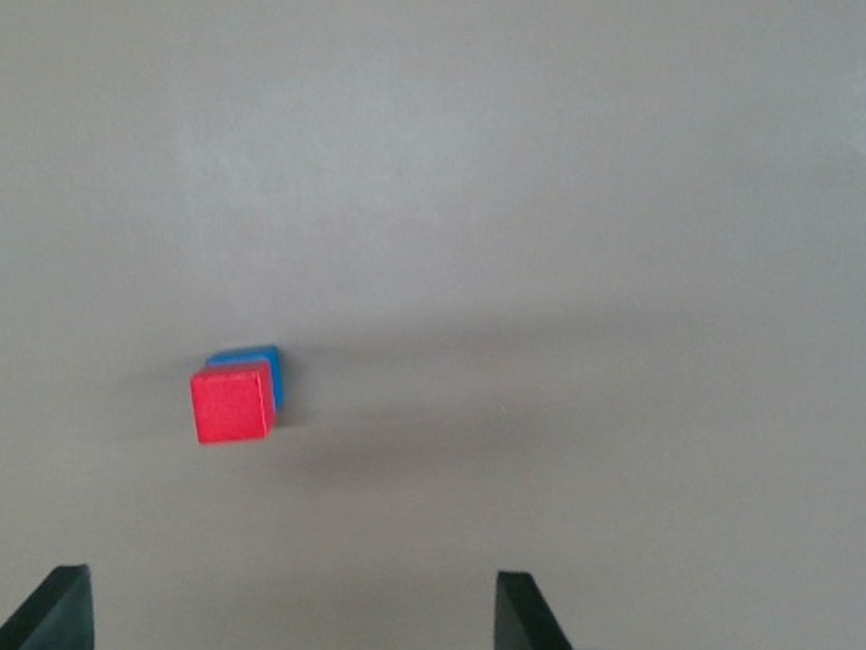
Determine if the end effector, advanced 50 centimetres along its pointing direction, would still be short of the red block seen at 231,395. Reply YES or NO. NO
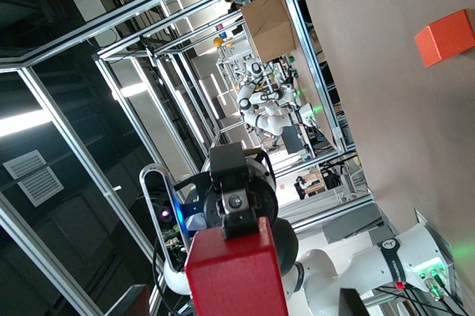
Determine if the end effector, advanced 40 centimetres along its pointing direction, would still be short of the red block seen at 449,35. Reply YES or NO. NO
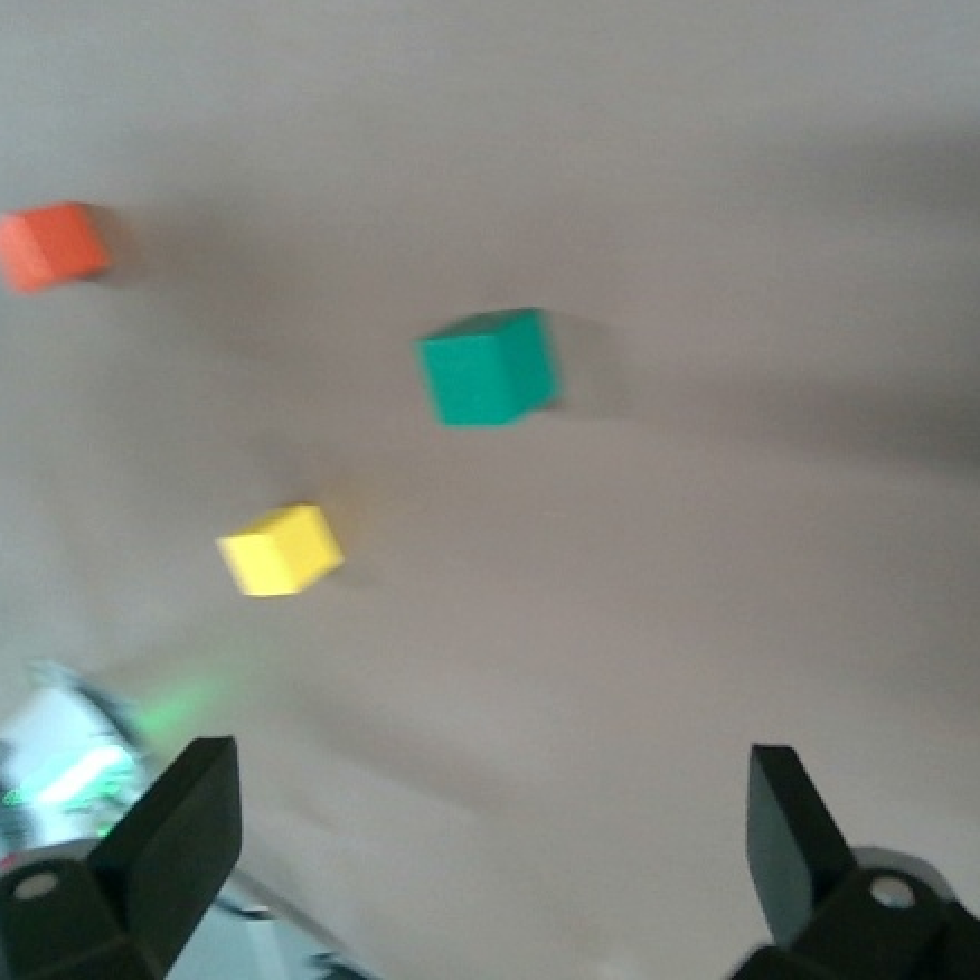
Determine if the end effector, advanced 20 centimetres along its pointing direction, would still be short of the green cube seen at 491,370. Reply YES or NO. YES
